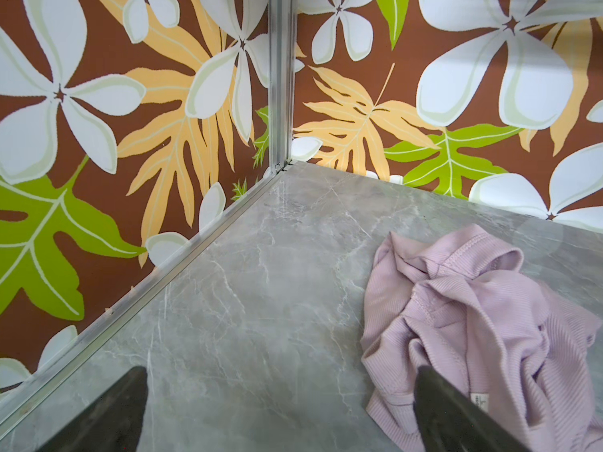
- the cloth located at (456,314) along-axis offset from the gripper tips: 10.4cm
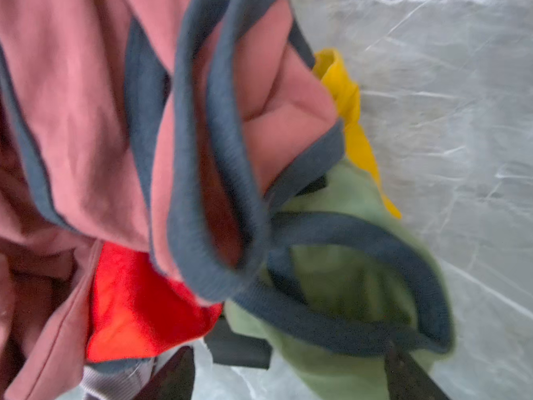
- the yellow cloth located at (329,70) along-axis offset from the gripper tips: 13.1cm
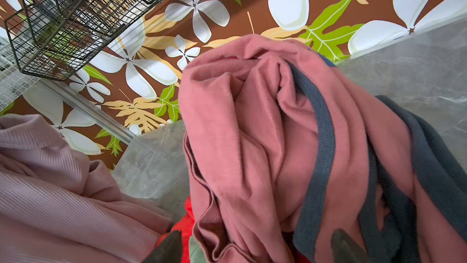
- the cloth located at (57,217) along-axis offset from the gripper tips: 10.6cm
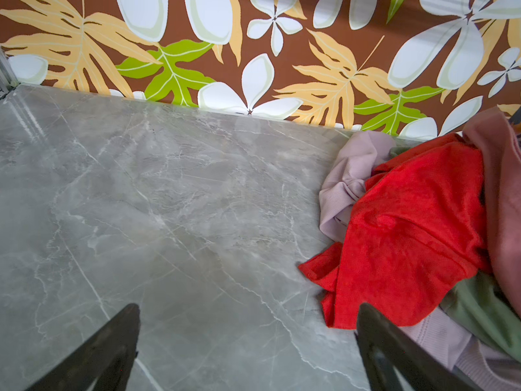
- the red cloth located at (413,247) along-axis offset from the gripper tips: 12.1cm
